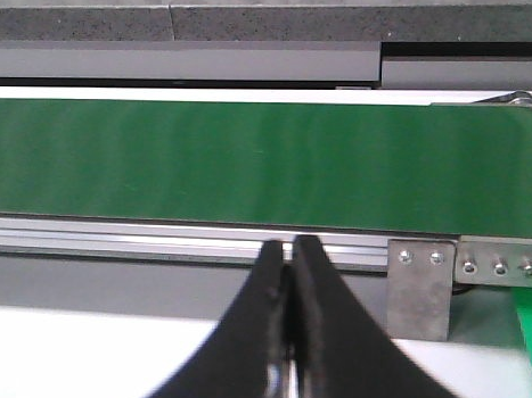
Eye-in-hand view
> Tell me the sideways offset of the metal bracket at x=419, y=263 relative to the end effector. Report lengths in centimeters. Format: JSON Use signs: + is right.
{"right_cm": 6.6}
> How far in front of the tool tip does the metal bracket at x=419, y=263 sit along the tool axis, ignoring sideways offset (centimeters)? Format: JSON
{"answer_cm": 15.3}
